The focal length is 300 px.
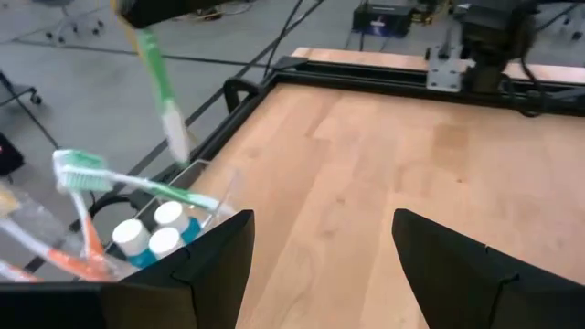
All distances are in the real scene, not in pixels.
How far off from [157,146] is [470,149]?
1.833 metres

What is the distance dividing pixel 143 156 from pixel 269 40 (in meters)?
1.850

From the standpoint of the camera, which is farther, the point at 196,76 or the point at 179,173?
the point at 196,76

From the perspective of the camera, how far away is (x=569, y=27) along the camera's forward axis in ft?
8.765

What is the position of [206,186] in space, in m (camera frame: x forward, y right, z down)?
(0.396, -0.119, 0.026)

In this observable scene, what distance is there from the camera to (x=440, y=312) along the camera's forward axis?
0.078 metres

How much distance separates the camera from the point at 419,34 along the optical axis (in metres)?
2.841

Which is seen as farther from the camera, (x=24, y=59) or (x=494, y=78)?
(x=24, y=59)

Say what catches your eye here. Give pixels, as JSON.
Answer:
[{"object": "brush", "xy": [161, 89]}, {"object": "holder", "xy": [212, 220]}]

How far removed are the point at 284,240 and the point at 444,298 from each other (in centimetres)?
25.9

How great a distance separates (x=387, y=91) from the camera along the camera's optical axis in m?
0.526

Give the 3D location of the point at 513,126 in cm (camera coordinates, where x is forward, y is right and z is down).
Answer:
(43.6, 32.5, -6.1)

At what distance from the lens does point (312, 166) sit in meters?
0.410

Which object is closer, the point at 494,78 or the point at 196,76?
the point at 494,78

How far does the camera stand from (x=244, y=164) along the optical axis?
1.391 ft

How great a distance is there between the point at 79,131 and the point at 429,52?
2344mm

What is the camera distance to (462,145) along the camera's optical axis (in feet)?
1.362

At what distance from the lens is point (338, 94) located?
54.4 cm
